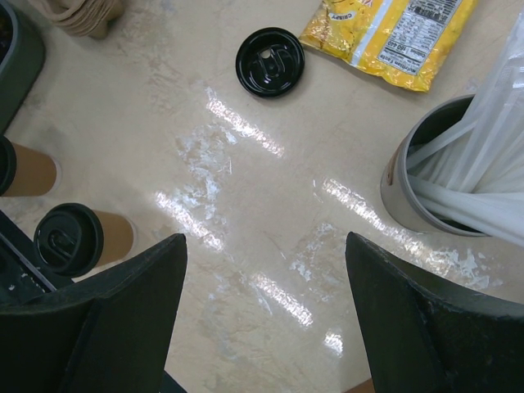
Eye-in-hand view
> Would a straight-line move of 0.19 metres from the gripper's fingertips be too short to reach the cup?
Yes
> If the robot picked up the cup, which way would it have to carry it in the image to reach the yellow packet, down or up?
up
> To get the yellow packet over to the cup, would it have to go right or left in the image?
left
